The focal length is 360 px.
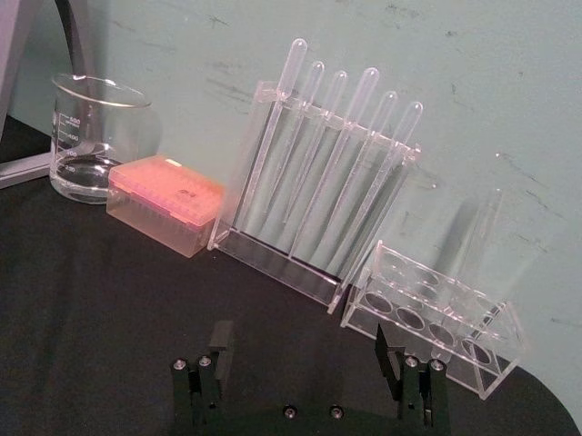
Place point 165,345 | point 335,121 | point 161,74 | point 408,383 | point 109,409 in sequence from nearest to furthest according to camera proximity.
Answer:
point 408,383 < point 109,409 < point 165,345 < point 335,121 < point 161,74

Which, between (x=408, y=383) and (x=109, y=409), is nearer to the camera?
(x=408, y=383)

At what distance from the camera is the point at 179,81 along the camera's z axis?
1.359 feet

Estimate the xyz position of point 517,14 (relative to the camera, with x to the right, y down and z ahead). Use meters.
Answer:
(0.194, -0.172, 0.300)

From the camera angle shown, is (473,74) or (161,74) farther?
(161,74)

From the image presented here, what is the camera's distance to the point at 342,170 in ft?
1.274

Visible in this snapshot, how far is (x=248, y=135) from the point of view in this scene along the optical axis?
0.391 metres

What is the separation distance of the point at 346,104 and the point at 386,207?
0.377 feet

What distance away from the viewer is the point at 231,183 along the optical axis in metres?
0.390

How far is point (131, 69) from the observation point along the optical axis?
427 mm

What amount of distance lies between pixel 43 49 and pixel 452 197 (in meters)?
0.527

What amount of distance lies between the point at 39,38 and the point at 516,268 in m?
0.627

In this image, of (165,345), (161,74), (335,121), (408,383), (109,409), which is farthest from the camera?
(161,74)

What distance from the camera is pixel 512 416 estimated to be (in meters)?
0.340

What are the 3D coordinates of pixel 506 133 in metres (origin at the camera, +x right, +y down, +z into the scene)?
(0.205, -0.079, 0.333)

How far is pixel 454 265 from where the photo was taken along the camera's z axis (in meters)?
0.396

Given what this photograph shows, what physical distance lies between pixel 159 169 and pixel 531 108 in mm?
379

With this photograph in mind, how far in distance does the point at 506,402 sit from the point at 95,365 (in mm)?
373

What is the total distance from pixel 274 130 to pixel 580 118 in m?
0.284

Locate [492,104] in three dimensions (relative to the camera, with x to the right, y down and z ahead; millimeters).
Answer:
(188, -105, 328)

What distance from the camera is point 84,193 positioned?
15.08 inches

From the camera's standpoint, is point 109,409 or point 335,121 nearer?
point 109,409

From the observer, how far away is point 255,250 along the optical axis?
42.3 centimetres
